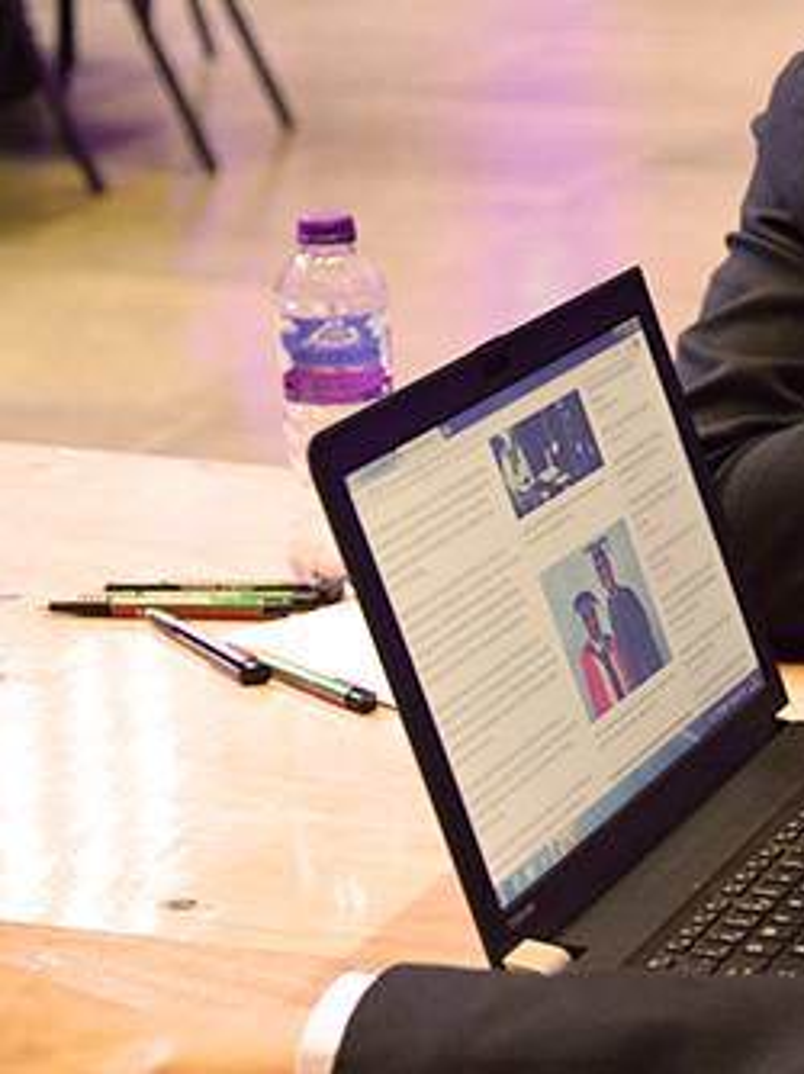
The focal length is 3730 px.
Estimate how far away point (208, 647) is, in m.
2.179
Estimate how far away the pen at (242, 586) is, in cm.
226.9
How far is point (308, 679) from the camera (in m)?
2.132
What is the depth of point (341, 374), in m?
2.435
